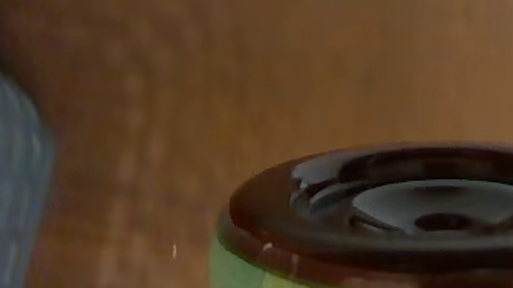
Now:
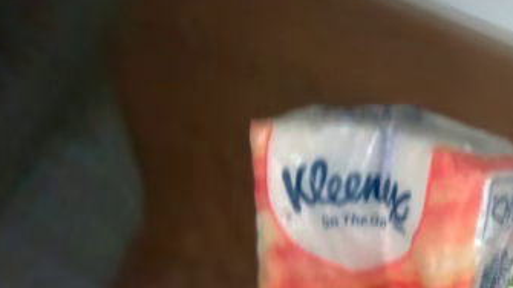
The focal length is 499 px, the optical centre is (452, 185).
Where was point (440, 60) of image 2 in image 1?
out of view
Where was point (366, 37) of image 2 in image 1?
out of view
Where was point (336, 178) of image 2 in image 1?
out of view
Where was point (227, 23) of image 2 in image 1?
out of view
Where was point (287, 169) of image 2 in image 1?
moved
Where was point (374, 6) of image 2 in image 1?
out of view
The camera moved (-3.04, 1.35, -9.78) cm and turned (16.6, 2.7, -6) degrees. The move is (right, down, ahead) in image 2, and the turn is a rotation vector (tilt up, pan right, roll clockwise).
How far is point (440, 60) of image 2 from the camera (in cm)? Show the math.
Same point in image 1: out of view, so can't triangulate
Depth by eye ≈ 62.3 cm
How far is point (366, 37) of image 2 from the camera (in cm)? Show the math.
Same point in image 1: out of view, so can't triangulate
Depth by eye ≈ 60.5 cm
